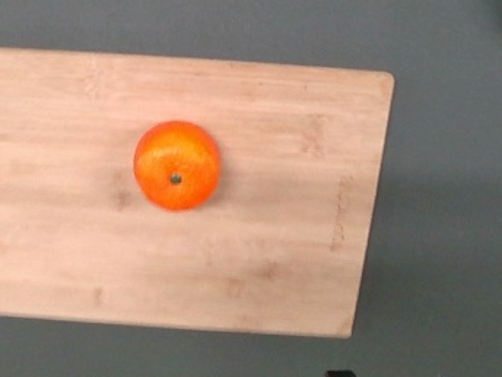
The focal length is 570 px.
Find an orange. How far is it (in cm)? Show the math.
Location: (178, 162)
Edge pixels: (176, 120), (176, 209)
Apparent size = 209 - 120 = 89 px
True size ≈ 6.8 cm
Depth = focal length · true size / apparent size = 570 · 6.8 / 89 = 43.6 cm
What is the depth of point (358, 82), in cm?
44.5
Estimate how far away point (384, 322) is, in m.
0.529
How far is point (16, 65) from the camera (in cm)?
44.7
